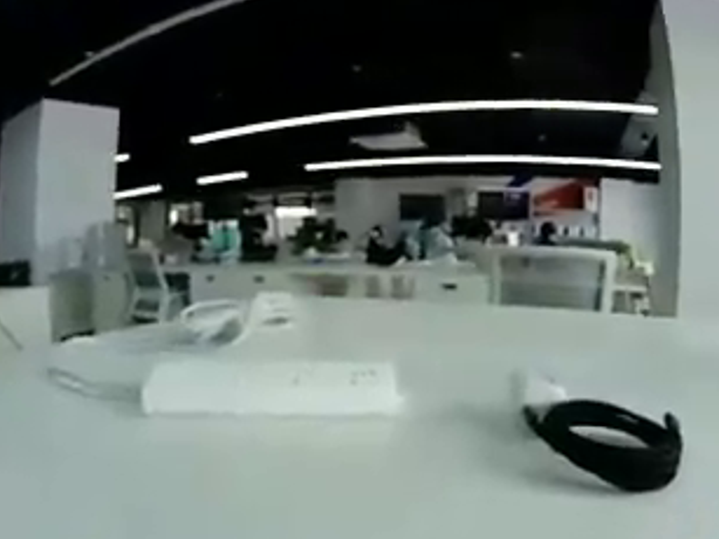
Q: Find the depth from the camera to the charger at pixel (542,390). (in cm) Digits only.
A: 31.9
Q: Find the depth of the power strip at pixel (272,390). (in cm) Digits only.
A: 36.4
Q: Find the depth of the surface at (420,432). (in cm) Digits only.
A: 33.0
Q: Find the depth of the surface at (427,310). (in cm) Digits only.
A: 99.5
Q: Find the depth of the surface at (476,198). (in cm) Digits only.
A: 524.4
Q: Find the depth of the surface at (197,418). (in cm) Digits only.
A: 35.9
